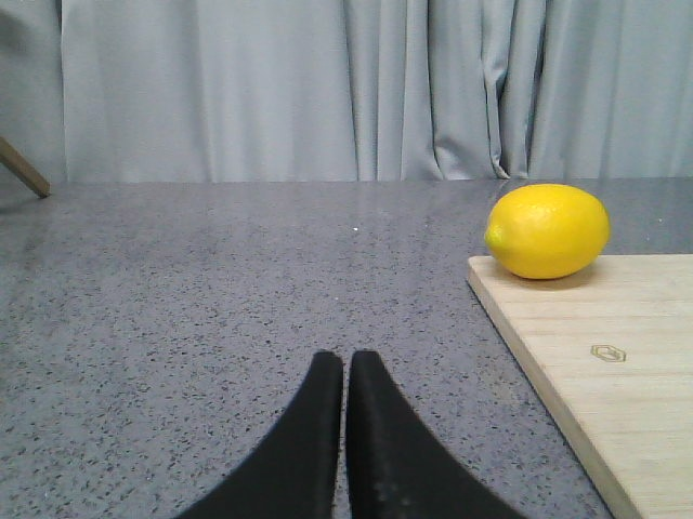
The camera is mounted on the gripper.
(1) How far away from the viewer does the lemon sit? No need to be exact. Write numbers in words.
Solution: thirty-four centimetres
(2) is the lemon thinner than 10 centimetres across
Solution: yep
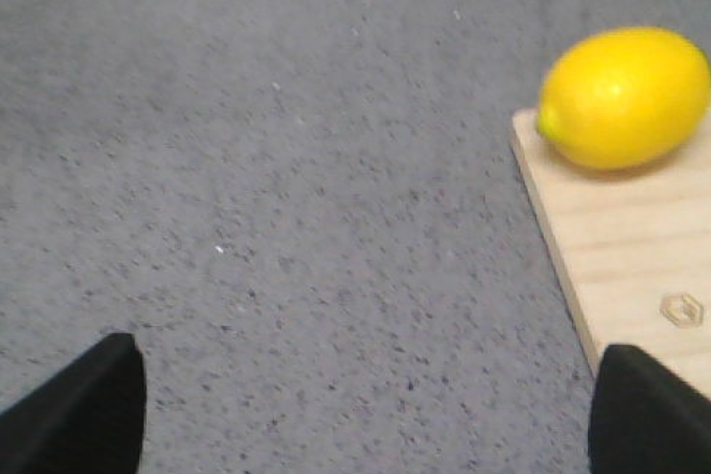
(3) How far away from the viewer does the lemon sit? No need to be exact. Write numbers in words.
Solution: thirty-two centimetres
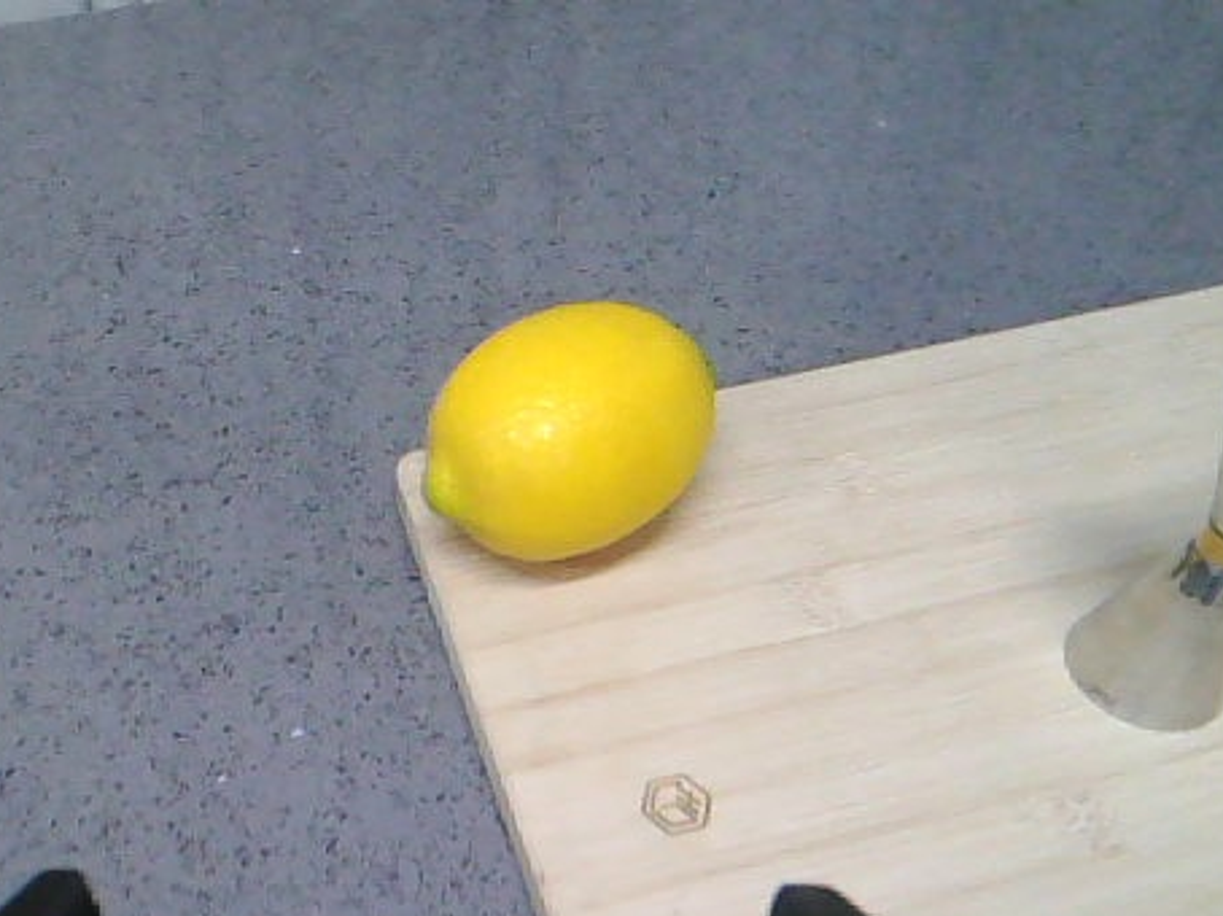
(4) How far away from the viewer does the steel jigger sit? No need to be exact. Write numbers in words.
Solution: thirty-four centimetres
